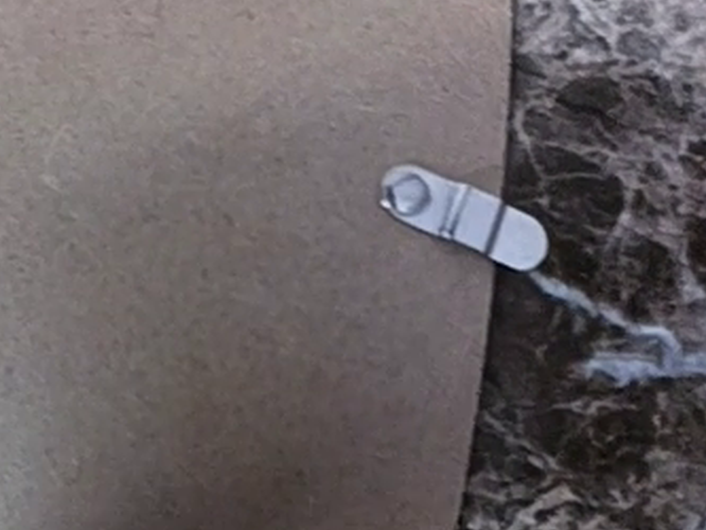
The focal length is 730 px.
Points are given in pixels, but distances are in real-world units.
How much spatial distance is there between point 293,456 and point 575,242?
0.05 m

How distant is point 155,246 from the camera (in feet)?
0.32

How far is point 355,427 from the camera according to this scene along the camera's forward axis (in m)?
0.10

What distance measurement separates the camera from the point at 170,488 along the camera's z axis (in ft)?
0.31

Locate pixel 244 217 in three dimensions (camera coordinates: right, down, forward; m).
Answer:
(-0.015, -0.007, 0.099)

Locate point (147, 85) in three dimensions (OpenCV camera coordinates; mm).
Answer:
(-29, -26, 100)

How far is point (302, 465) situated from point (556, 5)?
7.4 cm

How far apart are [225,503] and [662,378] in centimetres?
6.2

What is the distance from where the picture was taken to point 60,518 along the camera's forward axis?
9.4 cm

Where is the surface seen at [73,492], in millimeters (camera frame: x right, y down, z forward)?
(-40, 32, 95)

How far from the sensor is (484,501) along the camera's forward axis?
9.8cm

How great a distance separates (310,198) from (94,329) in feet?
0.12

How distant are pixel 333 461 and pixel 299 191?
0.04 meters

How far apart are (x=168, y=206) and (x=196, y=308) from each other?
0.58 inches

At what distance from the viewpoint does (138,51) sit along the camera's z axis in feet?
0.33

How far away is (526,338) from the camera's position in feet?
0.32

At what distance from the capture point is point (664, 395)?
9.1 cm

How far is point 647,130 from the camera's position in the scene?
0.306 feet
